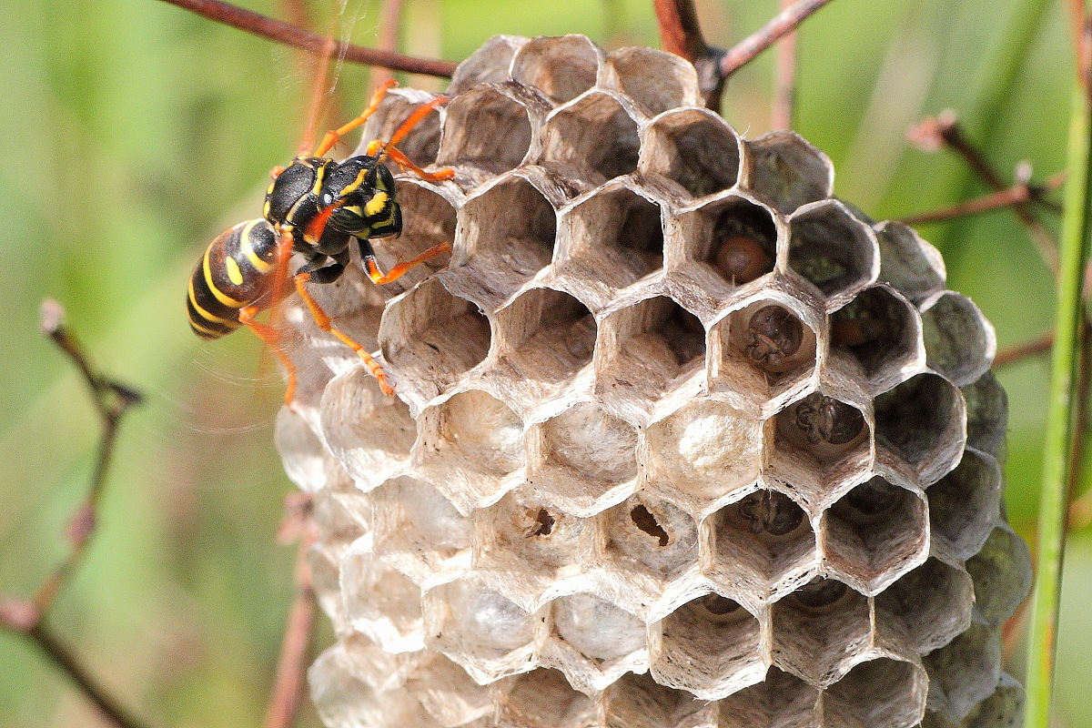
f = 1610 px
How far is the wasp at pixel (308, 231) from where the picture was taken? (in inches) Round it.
3 in
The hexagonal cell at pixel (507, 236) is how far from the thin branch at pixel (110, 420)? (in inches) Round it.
1 in
